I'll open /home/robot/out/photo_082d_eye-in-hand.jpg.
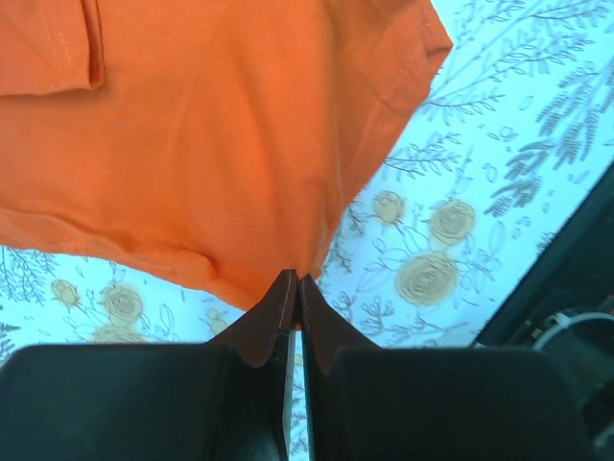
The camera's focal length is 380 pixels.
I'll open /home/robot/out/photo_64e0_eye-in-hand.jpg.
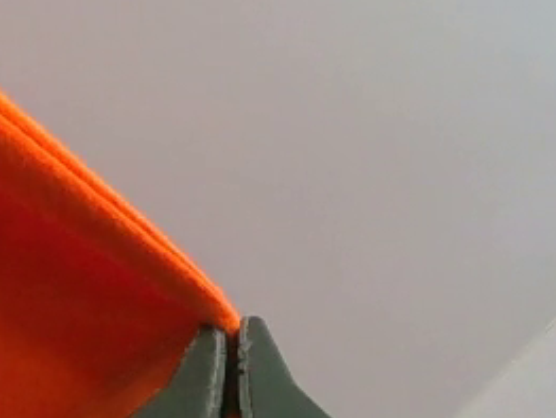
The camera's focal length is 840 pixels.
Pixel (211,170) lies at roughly 0.671 m from the camera.
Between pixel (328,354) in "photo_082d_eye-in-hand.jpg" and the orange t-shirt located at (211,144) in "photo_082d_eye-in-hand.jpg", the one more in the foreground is pixel (328,354) in "photo_082d_eye-in-hand.jpg".
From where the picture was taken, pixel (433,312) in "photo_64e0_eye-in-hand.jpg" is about 0.704 m away.
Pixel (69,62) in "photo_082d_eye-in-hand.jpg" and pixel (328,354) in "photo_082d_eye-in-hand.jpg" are 0.199 m apart.
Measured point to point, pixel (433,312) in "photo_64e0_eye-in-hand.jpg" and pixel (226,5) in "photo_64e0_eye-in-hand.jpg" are 0.304 m apart.
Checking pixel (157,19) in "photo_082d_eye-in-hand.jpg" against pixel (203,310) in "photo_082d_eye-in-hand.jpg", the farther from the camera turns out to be pixel (203,310) in "photo_082d_eye-in-hand.jpg".
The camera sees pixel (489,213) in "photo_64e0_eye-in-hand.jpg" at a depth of 0.690 m.
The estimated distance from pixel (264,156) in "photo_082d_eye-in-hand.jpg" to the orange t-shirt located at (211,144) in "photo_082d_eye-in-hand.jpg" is 0.034 m.
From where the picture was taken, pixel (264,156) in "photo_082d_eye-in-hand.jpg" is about 0.176 m away.
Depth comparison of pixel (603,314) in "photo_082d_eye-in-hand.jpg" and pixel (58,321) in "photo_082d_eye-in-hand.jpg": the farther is pixel (58,321) in "photo_082d_eye-in-hand.jpg".
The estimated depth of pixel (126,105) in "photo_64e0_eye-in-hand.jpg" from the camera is 0.658 m.
